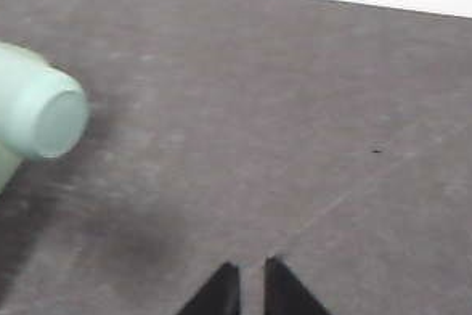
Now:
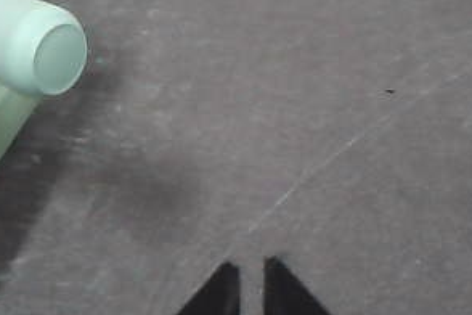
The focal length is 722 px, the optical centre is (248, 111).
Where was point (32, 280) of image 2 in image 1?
out of view
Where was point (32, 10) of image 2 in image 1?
[38, 75]
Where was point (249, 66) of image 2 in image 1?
[239, 119]
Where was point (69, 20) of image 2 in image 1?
[73, 86]
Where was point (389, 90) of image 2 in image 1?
[375, 150]
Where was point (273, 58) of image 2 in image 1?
[263, 112]
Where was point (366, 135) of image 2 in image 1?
[351, 196]
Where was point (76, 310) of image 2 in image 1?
out of view
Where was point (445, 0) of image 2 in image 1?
[433, 60]
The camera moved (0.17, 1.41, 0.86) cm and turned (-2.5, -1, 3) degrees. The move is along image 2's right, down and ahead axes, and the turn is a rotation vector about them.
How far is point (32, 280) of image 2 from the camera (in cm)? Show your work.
Match in image 1: out of view, so can't triangulate
Depth ≈ 30.3 cm
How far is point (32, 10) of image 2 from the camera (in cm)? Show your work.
Match in image 1: (38, 75)
Lens distortion: small
Without the rotation = (38, 75) rotated by (2.5, 1, -3) degrees = (49, 54)
Disparity in y = 54 - 10 = 44 px
Pixels from centre = 54 - 111 = -57 px
Depth = (focal length · move down - pixels from centre · move ahead) / disparity = (722 · 1.41 - (-57) · 0.86) / 44 = (1018.02 - (-49.02)) / 44 = 1067.04 / 44 = 24.3 cm
